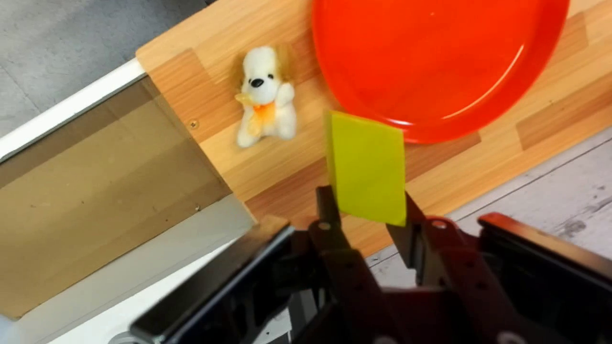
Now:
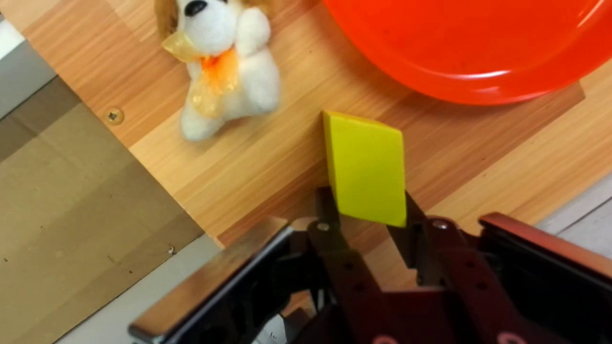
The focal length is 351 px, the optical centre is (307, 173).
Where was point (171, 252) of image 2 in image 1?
[197, 209]
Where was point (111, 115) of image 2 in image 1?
[192, 124]
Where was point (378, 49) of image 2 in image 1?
[353, 104]
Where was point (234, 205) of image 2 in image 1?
[257, 184]
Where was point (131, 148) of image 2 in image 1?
[200, 144]
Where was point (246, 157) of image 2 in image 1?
[268, 156]
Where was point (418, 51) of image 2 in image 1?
[378, 106]
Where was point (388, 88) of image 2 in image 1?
hidden
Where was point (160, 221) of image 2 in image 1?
[193, 187]
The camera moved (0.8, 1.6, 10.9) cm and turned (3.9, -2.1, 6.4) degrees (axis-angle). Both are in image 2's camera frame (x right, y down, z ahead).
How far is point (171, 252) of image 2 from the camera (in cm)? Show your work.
Match in image 1: (197, 209)
Lens distortion: small
Corrected for the turn = (197, 209) rotated by (-3.9, 2.1, -6.4) degrees = (216, 244)
Parallax in x = 216 − 171 = 45 px
Pixels from centre = 216 − 307 = -91 px
Depth = (focal length × move right − pixels from centre × move ahead) ÷ parallax = (351 × 0.8 − (-91) × 10.9) ÷ 45 = (280.8 − (-991.9)) ÷ 45 = 1272.7 ÷ 45 = 28.3 cm
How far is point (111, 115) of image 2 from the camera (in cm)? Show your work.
Match in image 1: (192, 124)
Lens distortion: small
Corrected for the turn = (192, 124) rotated by (-3.9, 2.1, -6.4) degrees = (203, 161)
Parallax in x = 203 − 111 = 92 px
Pixels from centre = 203 − 307 = -104 px
Depth = (focal length × move right − pixels from centre × move ahead) ÷ parallax = (351 × 0.8 − (-104) × 10.9) ÷ 92 = (280.8 − (-1133.6)) ÷ 92 = 1414.4 ÷ 92 = 15.4 cm
